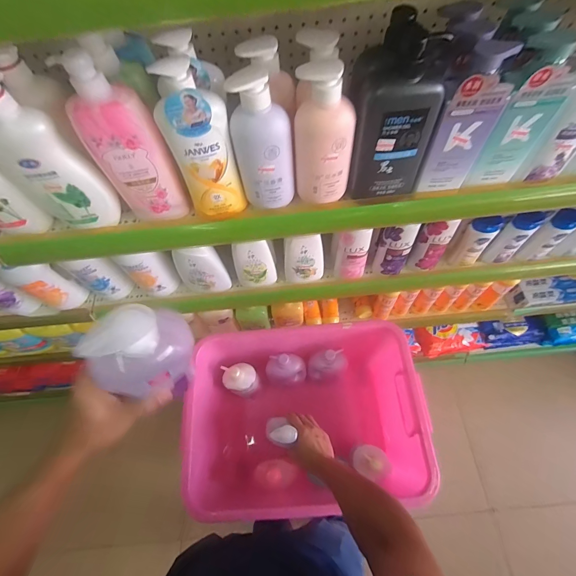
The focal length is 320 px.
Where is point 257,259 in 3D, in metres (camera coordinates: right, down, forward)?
(-0.064, -0.061, 0.677)

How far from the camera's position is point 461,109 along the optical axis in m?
0.40

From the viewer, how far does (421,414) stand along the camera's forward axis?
0.71 m

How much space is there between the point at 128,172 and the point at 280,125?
215mm

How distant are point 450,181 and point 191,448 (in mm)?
728

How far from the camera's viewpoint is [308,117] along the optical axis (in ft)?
1.30

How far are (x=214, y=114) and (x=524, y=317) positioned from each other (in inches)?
53.16

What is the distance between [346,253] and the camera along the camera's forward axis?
0.68 metres

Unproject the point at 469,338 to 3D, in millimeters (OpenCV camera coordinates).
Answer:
(720, 202, 1275)

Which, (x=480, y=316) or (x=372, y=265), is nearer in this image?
(x=372, y=265)

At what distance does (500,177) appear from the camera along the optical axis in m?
0.50

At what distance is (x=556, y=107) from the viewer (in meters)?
0.41

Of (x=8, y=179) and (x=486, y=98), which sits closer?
(x=486, y=98)

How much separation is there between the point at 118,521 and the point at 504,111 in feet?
4.27

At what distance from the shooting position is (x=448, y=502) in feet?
4.57

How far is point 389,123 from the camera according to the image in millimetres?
404

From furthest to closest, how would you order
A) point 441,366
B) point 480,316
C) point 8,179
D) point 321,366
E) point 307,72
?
point 441,366, point 480,316, point 321,366, point 8,179, point 307,72

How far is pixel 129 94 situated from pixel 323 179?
0.868 ft

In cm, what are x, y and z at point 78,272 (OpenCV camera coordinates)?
(-43.4, -3.2, 66.3)

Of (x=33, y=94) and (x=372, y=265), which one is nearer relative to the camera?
(x=33, y=94)

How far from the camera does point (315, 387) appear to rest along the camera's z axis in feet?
3.52

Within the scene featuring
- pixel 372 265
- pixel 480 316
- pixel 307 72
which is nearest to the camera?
pixel 307 72

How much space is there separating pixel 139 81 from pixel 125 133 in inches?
2.78
